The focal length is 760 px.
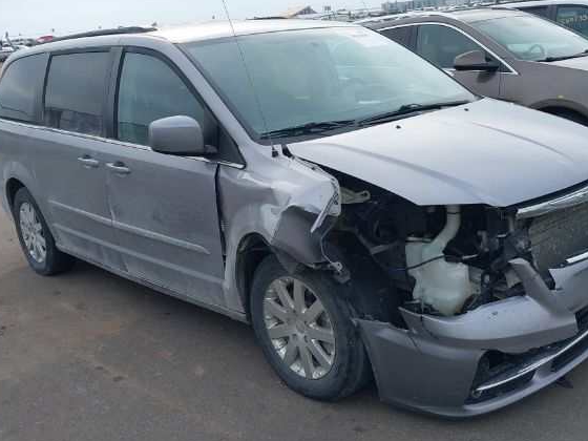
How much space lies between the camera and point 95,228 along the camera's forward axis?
17.0 ft

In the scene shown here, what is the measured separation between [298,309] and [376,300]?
463mm

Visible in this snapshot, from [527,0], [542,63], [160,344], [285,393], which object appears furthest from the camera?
[527,0]

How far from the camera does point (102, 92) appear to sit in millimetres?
4919

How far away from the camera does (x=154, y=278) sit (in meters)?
4.77

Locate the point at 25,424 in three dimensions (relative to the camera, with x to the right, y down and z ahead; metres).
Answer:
(-1.36, 1.04, 3.96)

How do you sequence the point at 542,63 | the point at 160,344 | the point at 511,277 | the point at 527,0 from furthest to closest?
the point at 527,0, the point at 542,63, the point at 160,344, the point at 511,277

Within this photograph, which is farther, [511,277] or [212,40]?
[212,40]

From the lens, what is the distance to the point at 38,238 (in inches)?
242

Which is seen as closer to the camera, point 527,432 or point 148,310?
point 527,432

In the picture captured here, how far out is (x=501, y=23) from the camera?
7763mm

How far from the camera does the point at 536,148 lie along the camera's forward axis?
12.0ft

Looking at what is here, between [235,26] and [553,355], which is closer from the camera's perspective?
[553,355]

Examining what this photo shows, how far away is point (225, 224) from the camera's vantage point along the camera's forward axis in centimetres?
400

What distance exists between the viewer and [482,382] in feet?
10.7

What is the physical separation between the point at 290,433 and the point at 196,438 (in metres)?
0.45

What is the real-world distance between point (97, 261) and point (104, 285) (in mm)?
594

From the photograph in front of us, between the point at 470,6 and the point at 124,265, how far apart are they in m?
6.05

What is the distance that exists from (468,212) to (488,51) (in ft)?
14.3

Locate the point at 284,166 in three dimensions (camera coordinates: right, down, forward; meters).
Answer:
(-0.05, -0.26, 3.69)

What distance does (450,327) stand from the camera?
3.16 meters

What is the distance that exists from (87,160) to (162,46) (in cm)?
98

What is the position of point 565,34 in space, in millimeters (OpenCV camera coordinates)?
(2889, -1984, 7973)
